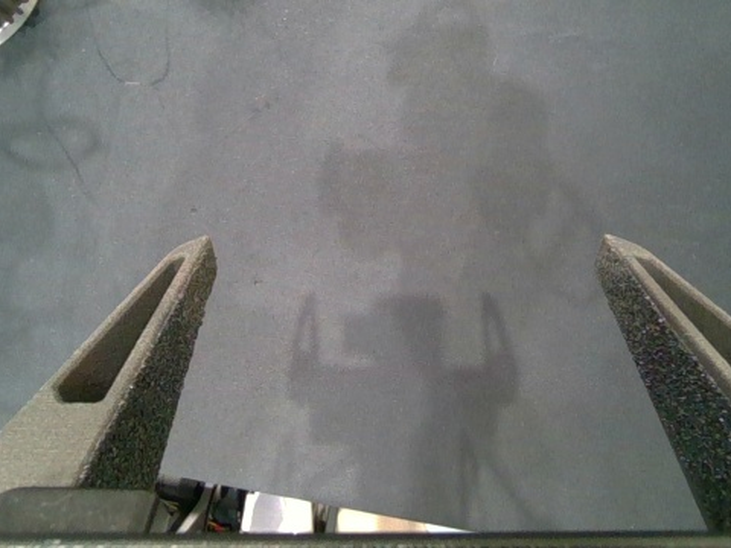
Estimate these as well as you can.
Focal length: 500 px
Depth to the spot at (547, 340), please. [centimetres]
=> about 28.4 centimetres
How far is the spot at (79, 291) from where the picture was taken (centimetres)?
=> about 29.7 centimetres
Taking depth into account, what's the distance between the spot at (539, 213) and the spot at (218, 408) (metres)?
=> about 0.220 metres
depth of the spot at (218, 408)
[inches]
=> about 11.4 inches
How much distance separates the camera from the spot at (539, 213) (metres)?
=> about 0.287 metres
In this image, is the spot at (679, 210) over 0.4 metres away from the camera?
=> no
